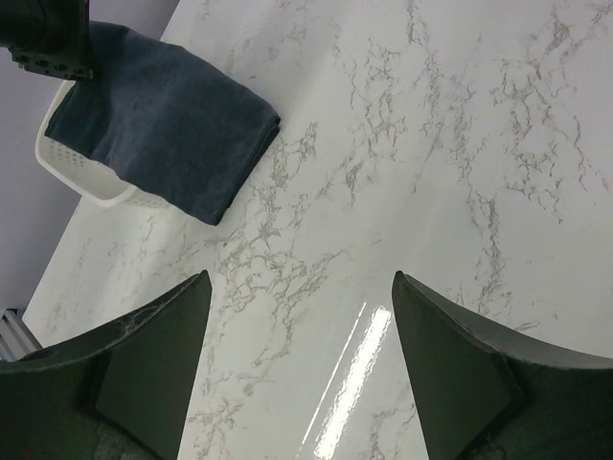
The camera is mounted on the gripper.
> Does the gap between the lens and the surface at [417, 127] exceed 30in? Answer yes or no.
no
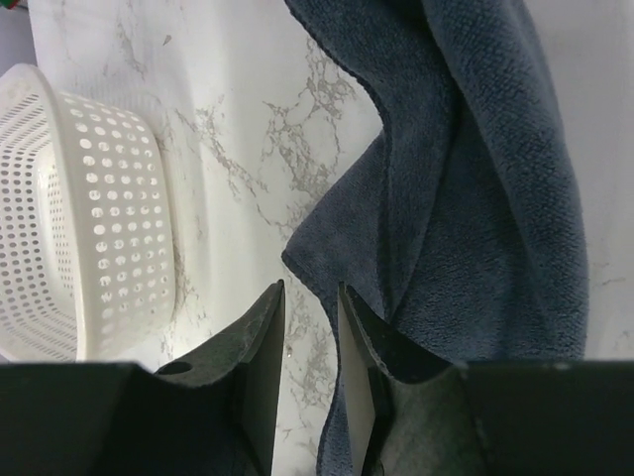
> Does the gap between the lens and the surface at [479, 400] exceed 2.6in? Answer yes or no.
no
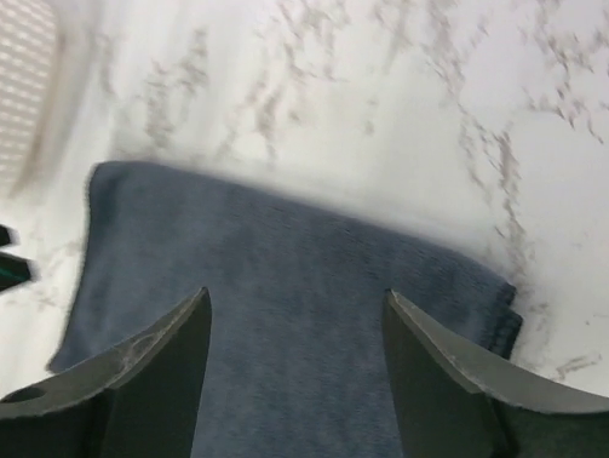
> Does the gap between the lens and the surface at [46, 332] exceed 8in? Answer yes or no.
yes
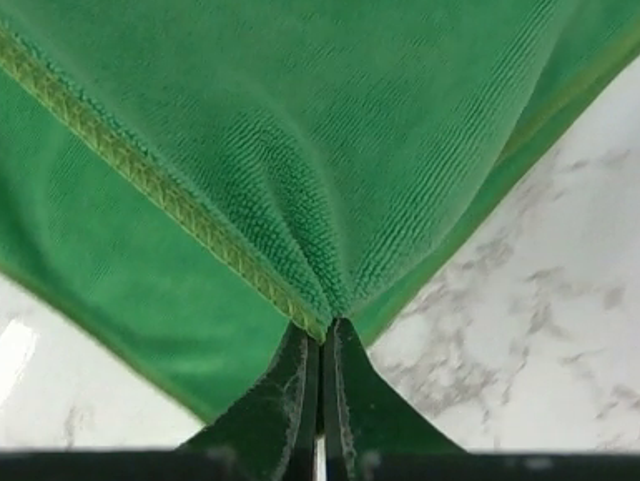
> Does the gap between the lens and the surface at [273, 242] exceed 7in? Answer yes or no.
no
